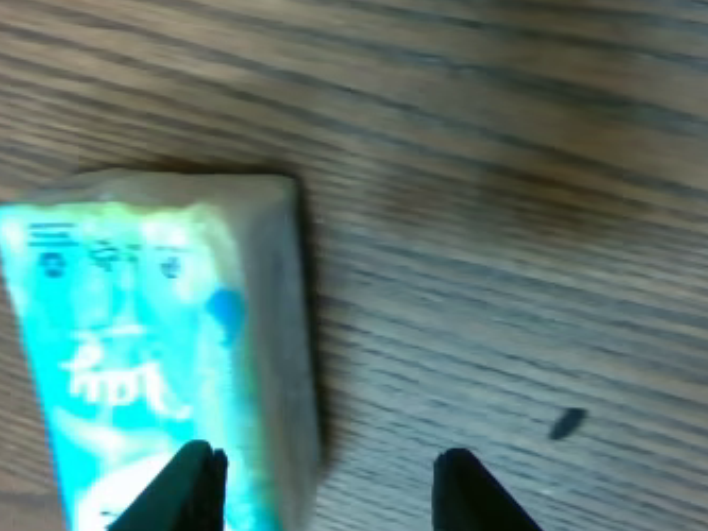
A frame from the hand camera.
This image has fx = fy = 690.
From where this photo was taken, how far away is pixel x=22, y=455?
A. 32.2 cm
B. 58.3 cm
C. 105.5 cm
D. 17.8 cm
D
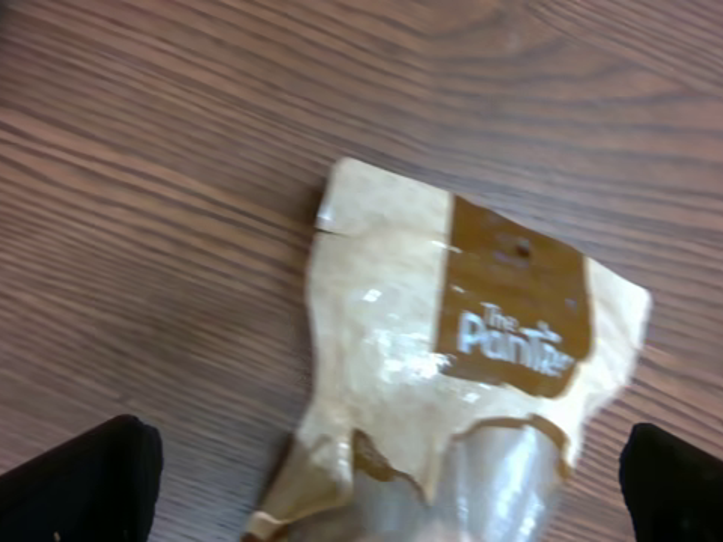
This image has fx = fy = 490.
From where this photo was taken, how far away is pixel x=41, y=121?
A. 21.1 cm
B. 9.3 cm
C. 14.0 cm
A
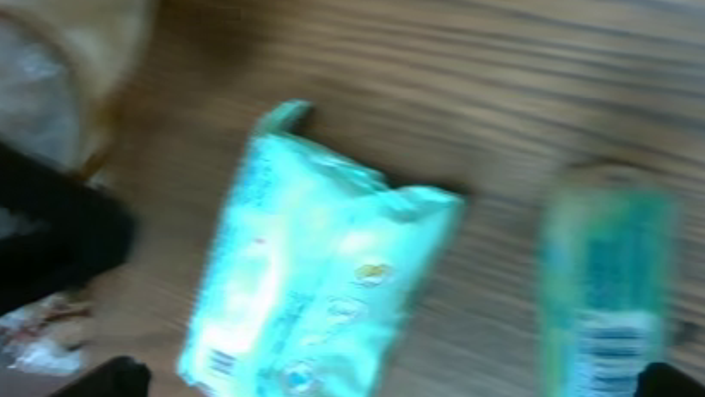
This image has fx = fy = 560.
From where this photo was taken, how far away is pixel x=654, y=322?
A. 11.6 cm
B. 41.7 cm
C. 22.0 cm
A
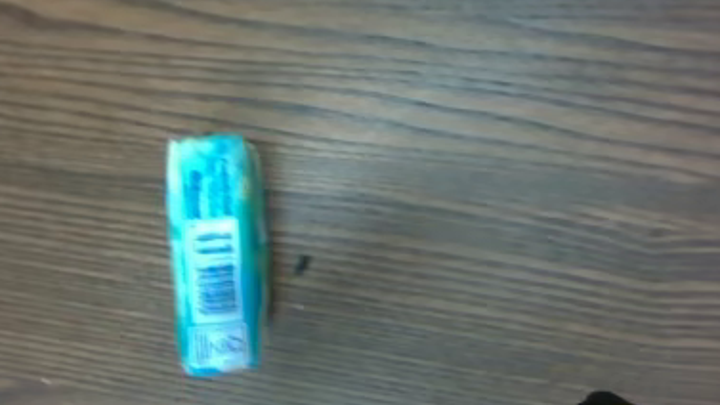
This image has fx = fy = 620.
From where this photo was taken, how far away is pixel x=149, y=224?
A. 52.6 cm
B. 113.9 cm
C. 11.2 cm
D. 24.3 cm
D
